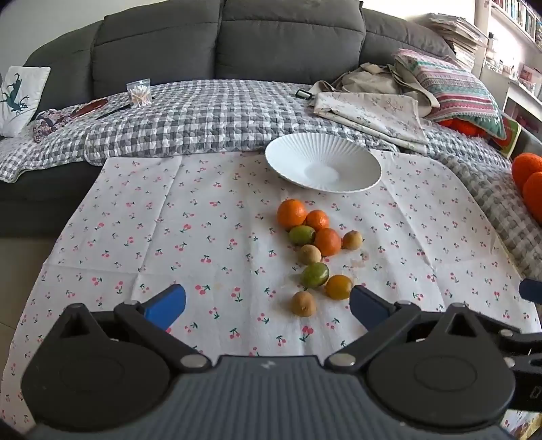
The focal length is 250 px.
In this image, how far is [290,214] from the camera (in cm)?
34.2

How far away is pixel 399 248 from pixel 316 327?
182 mm

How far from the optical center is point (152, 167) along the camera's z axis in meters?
0.47

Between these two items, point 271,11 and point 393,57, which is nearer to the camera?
point 271,11

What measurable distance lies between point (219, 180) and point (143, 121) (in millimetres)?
264

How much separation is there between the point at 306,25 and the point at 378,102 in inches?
18.88

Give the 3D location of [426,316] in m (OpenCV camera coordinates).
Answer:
(0.062, 0.035, 0.080)

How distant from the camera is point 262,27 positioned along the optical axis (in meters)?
0.76

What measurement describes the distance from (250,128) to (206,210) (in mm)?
228

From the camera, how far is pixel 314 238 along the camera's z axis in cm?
32.7

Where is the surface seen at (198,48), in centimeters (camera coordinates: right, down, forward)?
(-27.3, -70.9, 78.7)

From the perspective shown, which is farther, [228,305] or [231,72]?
[231,72]

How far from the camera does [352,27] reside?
0.74m

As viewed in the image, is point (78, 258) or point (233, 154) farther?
point (233, 154)

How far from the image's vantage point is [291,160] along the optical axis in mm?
469

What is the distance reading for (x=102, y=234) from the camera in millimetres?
338

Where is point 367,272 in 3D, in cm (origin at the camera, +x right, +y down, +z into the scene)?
(13.0, 5.9, 30.7)

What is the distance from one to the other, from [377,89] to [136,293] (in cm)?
82.6

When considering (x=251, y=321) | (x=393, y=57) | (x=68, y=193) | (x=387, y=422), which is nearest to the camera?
(x=387, y=422)

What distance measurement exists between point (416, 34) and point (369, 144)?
86.2 centimetres

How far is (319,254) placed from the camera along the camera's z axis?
0.31 metres

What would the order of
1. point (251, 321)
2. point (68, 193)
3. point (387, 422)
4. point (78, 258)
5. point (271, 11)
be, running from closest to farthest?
point (387, 422)
point (251, 321)
point (78, 258)
point (68, 193)
point (271, 11)

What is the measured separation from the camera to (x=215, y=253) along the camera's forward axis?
1.074 feet
